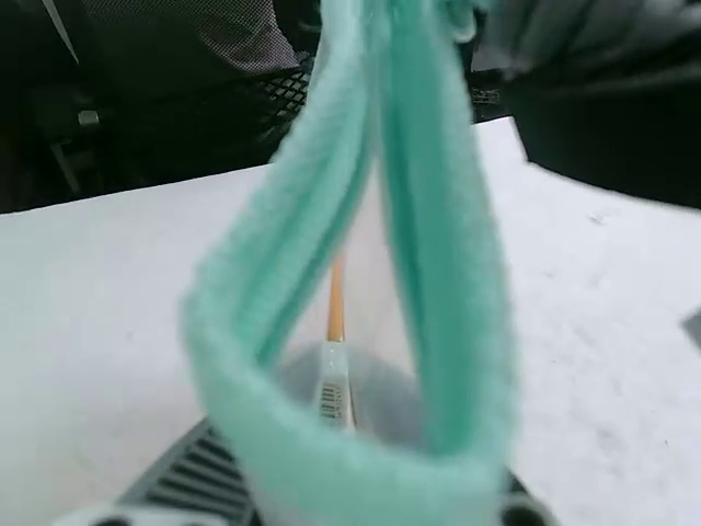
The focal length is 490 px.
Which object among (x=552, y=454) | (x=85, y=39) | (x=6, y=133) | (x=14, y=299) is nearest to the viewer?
(x=552, y=454)

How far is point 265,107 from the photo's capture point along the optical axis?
28.68 inches

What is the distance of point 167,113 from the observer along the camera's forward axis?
663mm

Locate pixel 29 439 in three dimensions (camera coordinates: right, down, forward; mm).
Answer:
(-182, 99, 279)

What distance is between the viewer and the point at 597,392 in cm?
29.3

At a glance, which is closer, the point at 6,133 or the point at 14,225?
the point at 14,225

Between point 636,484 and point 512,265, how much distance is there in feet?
0.562

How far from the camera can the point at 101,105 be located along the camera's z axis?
2.033 ft

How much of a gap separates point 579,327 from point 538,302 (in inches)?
1.22

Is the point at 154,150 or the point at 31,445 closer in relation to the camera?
the point at 31,445

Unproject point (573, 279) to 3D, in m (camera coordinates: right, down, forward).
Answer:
(0.163, 0.012, 0.367)

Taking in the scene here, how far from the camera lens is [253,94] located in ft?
2.332

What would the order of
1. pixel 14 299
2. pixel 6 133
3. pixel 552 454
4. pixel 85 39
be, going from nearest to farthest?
pixel 552 454
pixel 14 299
pixel 85 39
pixel 6 133

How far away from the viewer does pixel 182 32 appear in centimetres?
62.3

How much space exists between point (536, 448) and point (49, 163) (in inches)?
44.00

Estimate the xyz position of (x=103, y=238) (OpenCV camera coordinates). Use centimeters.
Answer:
(-20.9, -2.1, 41.6)

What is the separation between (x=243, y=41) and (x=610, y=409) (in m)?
0.619

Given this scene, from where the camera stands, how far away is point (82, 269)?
0.389m

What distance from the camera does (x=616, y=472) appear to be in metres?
0.257

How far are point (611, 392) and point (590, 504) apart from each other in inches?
2.88

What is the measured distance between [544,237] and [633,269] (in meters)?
0.068

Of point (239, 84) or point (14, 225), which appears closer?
point (14, 225)

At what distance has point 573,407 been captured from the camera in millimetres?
286
